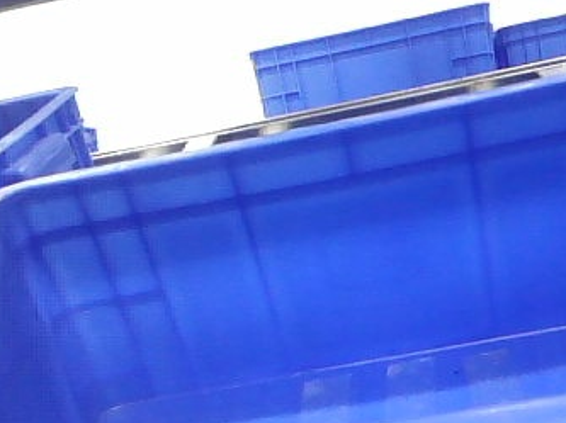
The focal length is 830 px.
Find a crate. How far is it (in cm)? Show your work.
Position in the image: (439, 46)
Edges: (259, 85), (492, 35)
Size in the image = sqrt((492 - 259)**2 + (85 - 35)**2) = 238 px
Real size ~ 38.0 cm
Depth = focal length * real size / size in the image = 830 * 38.0 / 238 = 132.5 cm
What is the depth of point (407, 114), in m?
0.461
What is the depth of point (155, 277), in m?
0.504
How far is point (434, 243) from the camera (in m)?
0.494
